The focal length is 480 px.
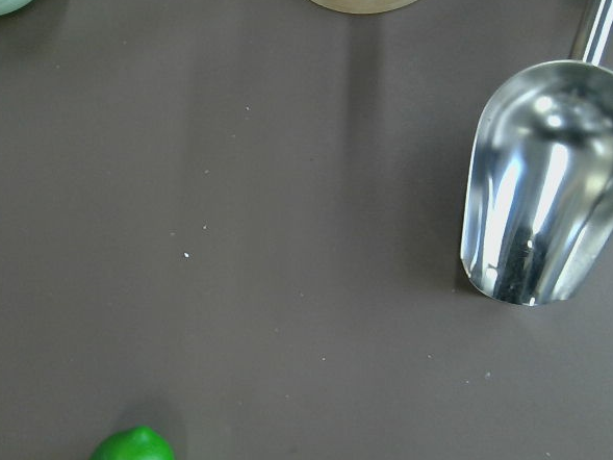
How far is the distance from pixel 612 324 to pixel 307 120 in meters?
0.240

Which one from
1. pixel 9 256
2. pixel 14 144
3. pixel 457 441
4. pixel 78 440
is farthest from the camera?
pixel 14 144

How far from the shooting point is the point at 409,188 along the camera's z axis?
33.2 centimetres

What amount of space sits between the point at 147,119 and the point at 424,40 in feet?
0.715

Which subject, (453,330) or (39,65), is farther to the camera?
(39,65)

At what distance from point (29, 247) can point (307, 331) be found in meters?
0.218

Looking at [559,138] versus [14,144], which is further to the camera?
[14,144]

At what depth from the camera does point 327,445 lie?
0.298m

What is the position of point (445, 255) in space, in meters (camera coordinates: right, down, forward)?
(0.092, 0.017, 0.318)

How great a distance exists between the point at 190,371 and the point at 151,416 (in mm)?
39

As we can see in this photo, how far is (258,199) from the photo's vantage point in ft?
1.130

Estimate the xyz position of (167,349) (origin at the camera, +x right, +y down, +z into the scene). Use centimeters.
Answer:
(-9.5, 8.1, 32.6)

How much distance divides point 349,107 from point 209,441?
9.79 inches

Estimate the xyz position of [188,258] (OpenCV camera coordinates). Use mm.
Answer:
(-83, 20, 340)

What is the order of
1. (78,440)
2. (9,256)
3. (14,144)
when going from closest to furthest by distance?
(78,440), (9,256), (14,144)

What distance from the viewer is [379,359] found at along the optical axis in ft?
1.007

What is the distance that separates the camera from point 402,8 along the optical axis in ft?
1.209

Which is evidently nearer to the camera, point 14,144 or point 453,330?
point 453,330

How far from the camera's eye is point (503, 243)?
0.296 meters

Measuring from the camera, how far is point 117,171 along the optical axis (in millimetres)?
364

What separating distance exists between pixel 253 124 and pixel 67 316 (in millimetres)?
193

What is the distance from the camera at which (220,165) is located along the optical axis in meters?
0.355

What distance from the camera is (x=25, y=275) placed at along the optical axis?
352 mm
